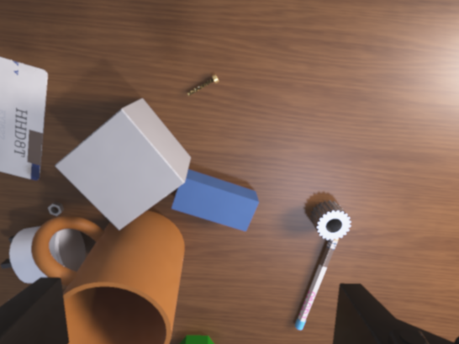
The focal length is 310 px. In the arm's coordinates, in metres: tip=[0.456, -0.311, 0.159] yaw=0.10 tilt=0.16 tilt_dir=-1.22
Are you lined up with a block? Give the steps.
Block: at (216, 200)
Where the gripper would land: (208, 158)
Gap right in the image ≈ 0.006 m
Gap up in the image ≈ -0.027 m
Image right, in the arm's axes = (cos(yaw), sin(yaw)) = (cos(0.10), sin(0.10)) = (0.995, 0.100)
Image up, in the arm's axes = (-sin(yaw), cos(yaw)) = (-0.100, 0.995)
Move = gap right × image right + gap up × image up = 0.006 × (0.995, 0.100) + (-0.027) × (-0.100, 0.995) = (0.009, -0.026) m
Goal = tip + move = (0.456, -0.311) + (0.009, -0.026) = (0.465, -0.337) m
Distance to move = √(0.009² + (-0.026)²) = 0.028 m
Lined up (within 0.02 m)? 0.028 ≥ 0.02, so no
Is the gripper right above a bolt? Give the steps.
Bolt: at (203, 85)
Where the gripper would land: (208, 158)
Gap right in the image ≈ -0.003 m
Gap up in the image ≈ 0.055 m
Image right, in the arm's axes = (cos(yaw), sin(yaw)) = (cos(0.10), sin(0.10)) = (0.995, 0.100)
Image up, in the arm's axes = (-sin(yaw), cos(yaw)) = (-0.100, 0.995)
Move = gap right × image right + gap up × image up = -0.003 × (0.995, 0.100) + 0.055 × (-0.100, 0.995) = (-0.008, 0.054) m
Goal = tip + move = (0.456, -0.311) + (-0.008, 0.054) = (0.448, -0.257) m
Distance to move = √((-0.008)² + 0.054²) = 0.055 m
Lined up (within 0.02 m)? 0.055 ≥ 0.02, so no
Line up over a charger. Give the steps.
Charger: at (60, 246)
Where the gripper would land: (208, 158)
Gap right in the image ≈ -0.111 m
Gap up in the image ≈ -0.059 m
Image right, in the arm's axes = (cos(yaw), sin(yaw)) = (cos(0.10), sin(0.10)) = (0.995, 0.100)
Image up, in the arm's axes = (-sin(yaw), cos(yaw)) = (-0.100, 0.995)
Move = gap right × image right + gap up × image up = -0.111 × (0.995, 0.100) + (-0.059) × (-0.100, 0.995) = (-0.105, -0.070) m
Goal = tip + move = (0.456, -0.311) + (-0.105, -0.070) = (0.351, -0.381) m
Distance to move = √((-0.105)² + (-0.070)²) = 0.126 m
Lined up to begin with (within 0.02 m)? 0.126 ≥ 0.02, so no
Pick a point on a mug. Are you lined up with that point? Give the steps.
Mug: at (114, 313)
Where the gripper would land: (208, 158)
Gap right in the image ≈ -0.072 m
Gap up in the image ≈ -0.111 m
Image right, in the arm's axes = (cos(yaw), sin(yaw)) = (cos(0.10), sin(0.10)) = (0.995, 0.100)
Image up, in the arm's axes = (-sin(yaw), cos(yaw)) = (-0.100, 0.995)
Move = gap right × image right + gap up × image up = -0.072 × (0.995, 0.100) + (-0.111) × (-0.100, 0.995) = (-0.061, -0.118) m
Goal = tip + move = (0.456, -0.311) + (-0.061, -0.118) = (0.395, -0.429) m
Distance to move = √((-0.061)² + (-0.118)²) = 0.133 m
Lined up (within 0.02 m)? 0.133 ≥ 0.02, so no
